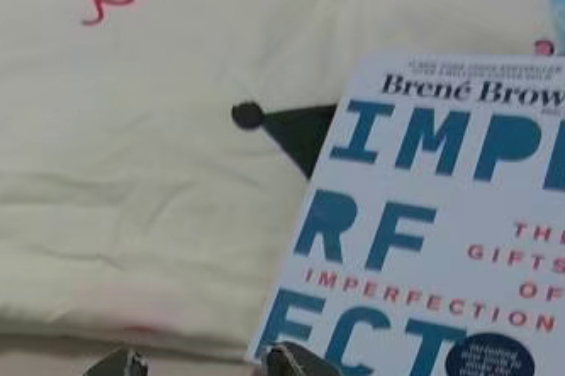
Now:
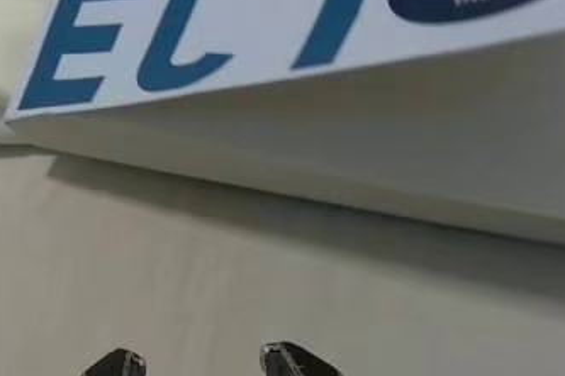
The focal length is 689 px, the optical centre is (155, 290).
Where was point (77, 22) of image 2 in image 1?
[287, 317]
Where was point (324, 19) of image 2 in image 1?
[416, 366]
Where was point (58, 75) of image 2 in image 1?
hidden
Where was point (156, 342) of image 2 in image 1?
out of view
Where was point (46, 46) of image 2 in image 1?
[269, 325]
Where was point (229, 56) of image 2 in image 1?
[371, 371]
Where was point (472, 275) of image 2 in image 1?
out of view
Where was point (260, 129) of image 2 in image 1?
out of view
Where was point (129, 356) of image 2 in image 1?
on the gripper
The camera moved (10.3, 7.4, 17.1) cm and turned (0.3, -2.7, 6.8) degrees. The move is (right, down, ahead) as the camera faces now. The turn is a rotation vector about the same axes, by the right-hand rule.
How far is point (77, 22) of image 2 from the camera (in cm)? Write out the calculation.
Same point in image 1: (287, 317)
Lens distortion: small
With the camera's turn undone = (287, 317) rotated by (-0.3, 2.7, -6.8) degrees = (323, 303)
Disparity in y = 303 − 22 = 281 px
Pixels from centre = 303 − 290 = 13 px
Depth = (focal length × move down − pixels from centre × move ahead) / disparity = (689 × 7.4 − 13 × 17.1) / 281 = (5098.6 − 222.3) / 281 = 4876.3 / 281 = 17.4 cm
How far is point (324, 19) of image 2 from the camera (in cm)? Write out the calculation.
Same point in image 1: (416, 366)
Lens distortion: small
With the camera's turn undone = (416, 366) rotated by (-0.3, 2.7, -6.8) degrees = (461, 337)
Disparity in y = 337 − 19 = 318 px
Pixels from centre = 337 − 290 = 47 px
Depth = (focal length × move down − pixels from centre × move ahead) / disparity = (689 × 7.4 − 47 × 17.1) / 318 = (5098.6 − 803.7) / 318 = 4294.9 / 318 = 13.5 cm
